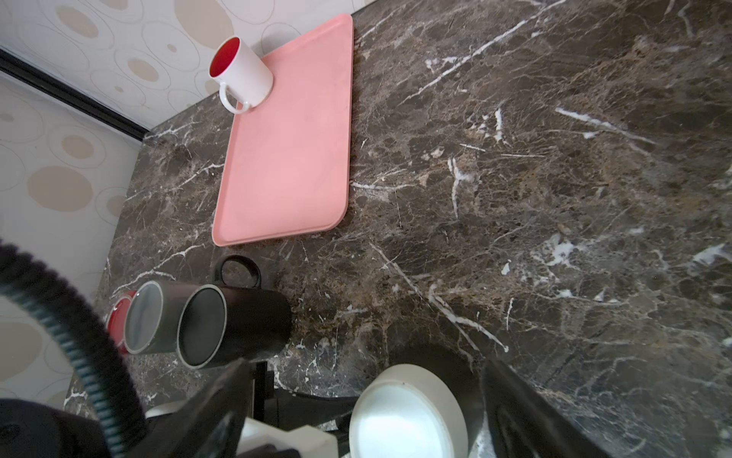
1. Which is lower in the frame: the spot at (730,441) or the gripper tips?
The spot at (730,441).
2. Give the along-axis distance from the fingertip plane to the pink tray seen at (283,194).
About 12.7 in.
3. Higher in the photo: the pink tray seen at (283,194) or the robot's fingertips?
The pink tray seen at (283,194).
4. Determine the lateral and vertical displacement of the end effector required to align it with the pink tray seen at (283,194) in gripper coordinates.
Left by 5.0 in, down by 2.1 in.
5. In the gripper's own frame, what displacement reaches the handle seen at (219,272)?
Left by 6.8 in, down by 3.8 in, forward by 7.5 in.
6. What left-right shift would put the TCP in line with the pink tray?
Left by 5.0 in.
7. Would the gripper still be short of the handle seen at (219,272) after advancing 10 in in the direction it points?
Nope.
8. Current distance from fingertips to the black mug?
About 8.6 in.
